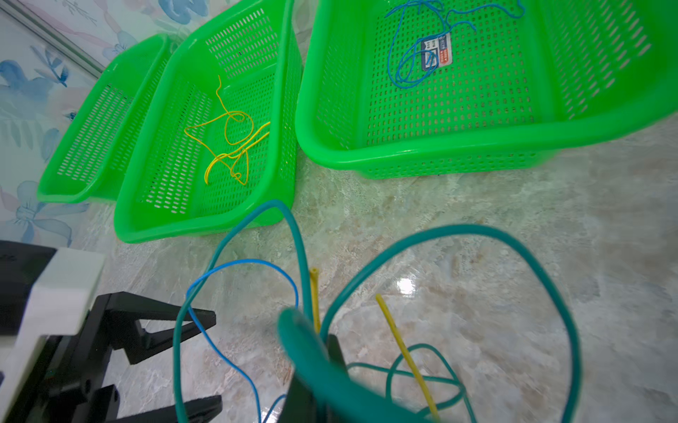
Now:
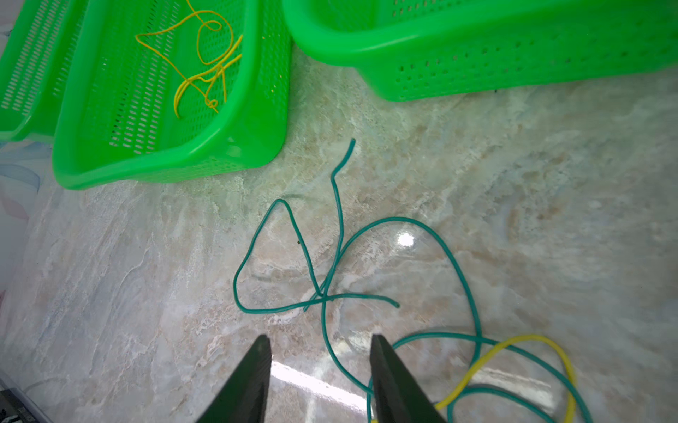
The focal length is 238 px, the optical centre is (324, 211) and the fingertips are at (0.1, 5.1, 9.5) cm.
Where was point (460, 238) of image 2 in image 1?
[420, 277]
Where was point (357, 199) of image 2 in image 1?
[347, 249]
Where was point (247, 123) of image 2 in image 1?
[268, 197]
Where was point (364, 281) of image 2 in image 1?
[353, 313]
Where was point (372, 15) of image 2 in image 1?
[353, 135]
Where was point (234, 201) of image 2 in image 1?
[251, 250]
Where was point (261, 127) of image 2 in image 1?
[277, 198]
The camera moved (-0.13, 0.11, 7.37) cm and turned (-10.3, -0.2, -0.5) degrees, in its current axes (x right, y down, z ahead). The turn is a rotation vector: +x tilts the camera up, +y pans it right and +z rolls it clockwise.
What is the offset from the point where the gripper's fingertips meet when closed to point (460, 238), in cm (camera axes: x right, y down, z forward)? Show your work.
Same point in image 1: (420, 277)
Lens distortion: small
Corrected for the turn = (420, 277) rotated by (10.3, 0.2, 0.5) degrees = (417, 234)
Shift in x = 417 - 460 = -43 px
Pixels from centre = 417 - 324 = 93 px
Depth = (focal length * move right - pixels from centre * move ahead) / shift = (238 * (-0.13) - 93 * 7.37) / (-43) = (-30.94 - 685.41) / (-43) = -716.35 / (-43) = 16.7 cm
Right of the camera = (x - centre x) * depth / focal length = (460 - 324) * 16.7 / 238 = 9.5 cm
Down from the camera = (y - centre y) * depth / focal length = (238 - 211) * 16.7 / 238 = 1.9 cm
Offset = (right, down, depth) - fingertips = (9.5, 1.9, 16.7) - (0.1, 5.1, 9.5) = (9.4, -3.2, 7.2) cm
Would the fingertips close on that exact spot? no
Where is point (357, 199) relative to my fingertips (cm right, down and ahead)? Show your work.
Same point in image 1: (347, 249)
Lens distortion: small
Corrected for the turn = (347, 249) rotated by (10.3, 0.2, 0.5) degrees = (347, 206)
Shift in x = 347 - 357 = -10 px
Pixels from centre = 347 - 324 = 23 px
Depth = (focal length * move right - pixels from centre * move ahead) / shift = (238 * (-0.13) - 23 * 7.37) / (-10) = (-30.94 - 169.51) / (-10) = -200.45 / (-10) = 20.0 cm
Right of the camera = (x - centre x) * depth / focal length = (357 - 324) * 20.0 / 238 = 2.8 cm
Down from the camera = (y - centre y) * depth / focal length = (199 - 211) * 20.0 / 238 = -1.0 cm
Offset = (right, down, depth) - fingertips = (2.8, -1.0, 20.0) - (0.1, 5.1, 9.5) = (2.7, -6.1, 10.5) cm
Would the fingertips close on that exact spot? no
